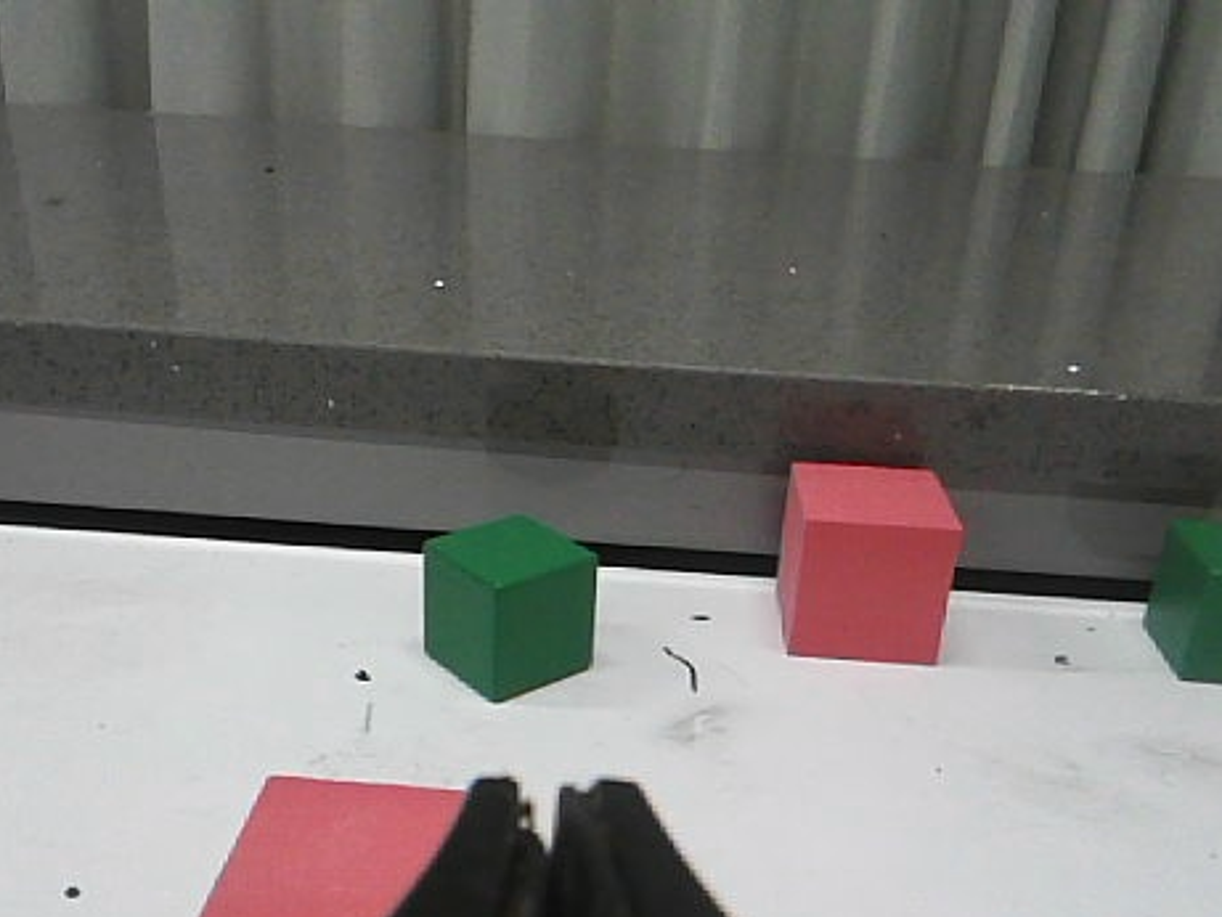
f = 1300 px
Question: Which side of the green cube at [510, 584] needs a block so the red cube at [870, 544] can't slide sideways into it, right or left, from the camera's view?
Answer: Right

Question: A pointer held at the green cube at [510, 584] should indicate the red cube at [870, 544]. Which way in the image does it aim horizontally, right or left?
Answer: Right

